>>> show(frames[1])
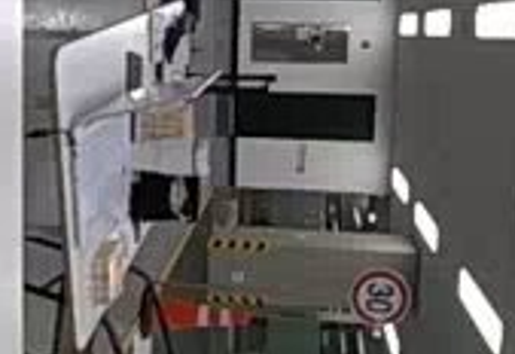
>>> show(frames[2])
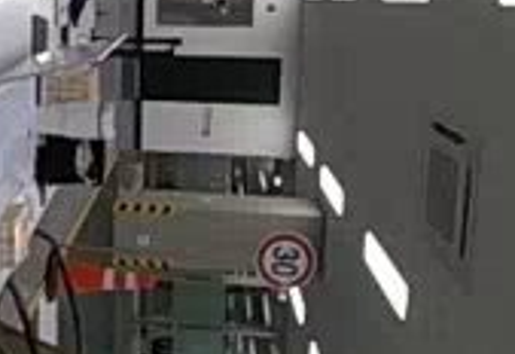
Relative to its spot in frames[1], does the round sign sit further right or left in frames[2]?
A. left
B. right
A
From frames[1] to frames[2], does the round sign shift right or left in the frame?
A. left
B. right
A
